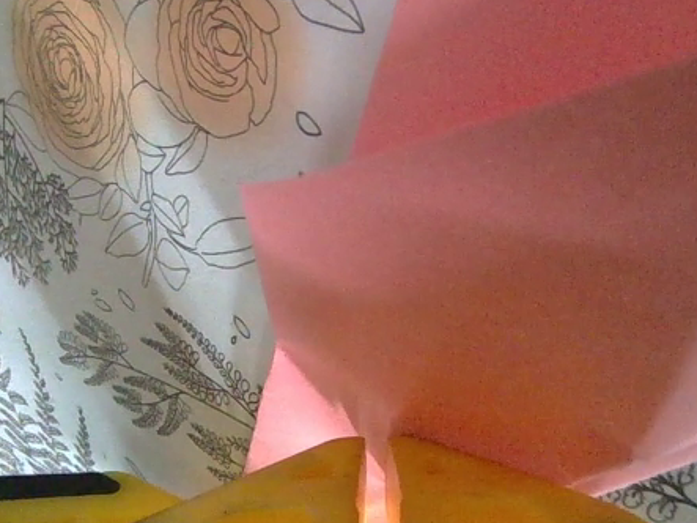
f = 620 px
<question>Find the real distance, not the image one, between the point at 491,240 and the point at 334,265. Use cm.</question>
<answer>Approximately 2.5cm</answer>
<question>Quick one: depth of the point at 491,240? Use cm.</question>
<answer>Approximately 6.9cm</answer>
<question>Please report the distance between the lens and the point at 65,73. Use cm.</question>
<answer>Approximately 11.7cm</answer>
